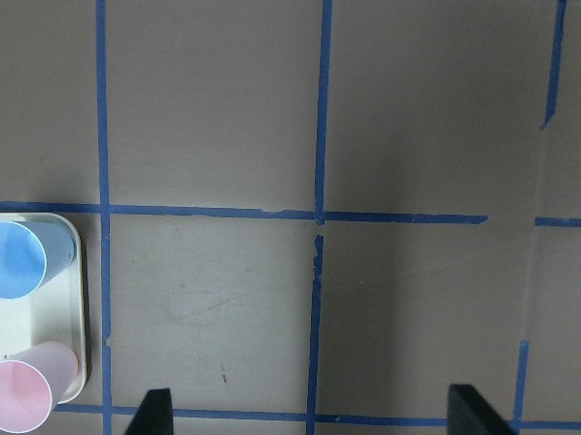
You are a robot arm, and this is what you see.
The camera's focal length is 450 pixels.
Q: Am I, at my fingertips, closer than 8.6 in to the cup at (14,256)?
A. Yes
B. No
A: B.
